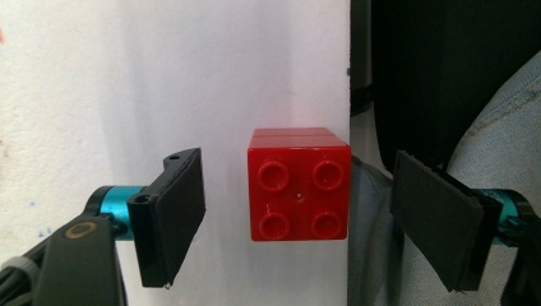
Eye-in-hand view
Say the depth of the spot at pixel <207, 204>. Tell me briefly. Its depth is about 5.4in.
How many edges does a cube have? Twelve
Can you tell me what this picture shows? A red toy brick with four round studs sits near the edge of a white surface between two black gripper jaws, with what looks like denim and something black on the right.
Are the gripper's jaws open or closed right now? Open
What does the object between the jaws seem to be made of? Shiny plastic
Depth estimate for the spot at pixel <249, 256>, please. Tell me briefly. 5.6in or so.
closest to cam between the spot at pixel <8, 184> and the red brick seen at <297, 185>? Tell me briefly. The red brick seen at <297, 185> is nearer the lens.
